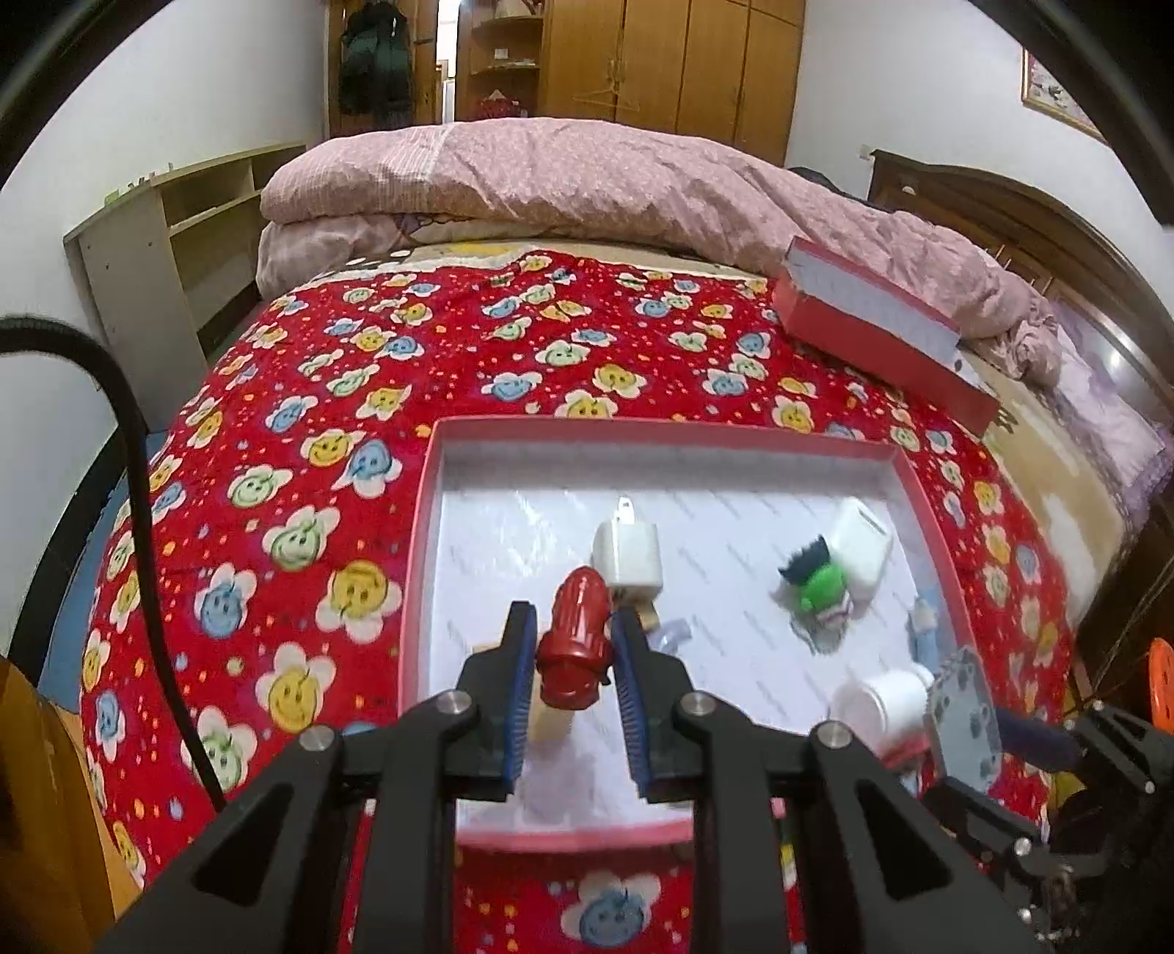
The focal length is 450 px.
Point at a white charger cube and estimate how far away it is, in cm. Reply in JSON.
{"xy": [628, 551], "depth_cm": 17.7}
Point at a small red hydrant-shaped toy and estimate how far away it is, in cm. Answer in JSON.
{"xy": [578, 637], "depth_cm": 10.9}
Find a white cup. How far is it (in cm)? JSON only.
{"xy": [885, 705], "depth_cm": 13.4}
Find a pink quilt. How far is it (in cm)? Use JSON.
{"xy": [588, 184], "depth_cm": 55.5}
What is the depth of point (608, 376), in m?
0.294
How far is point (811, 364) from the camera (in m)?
0.361
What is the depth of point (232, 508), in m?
0.193
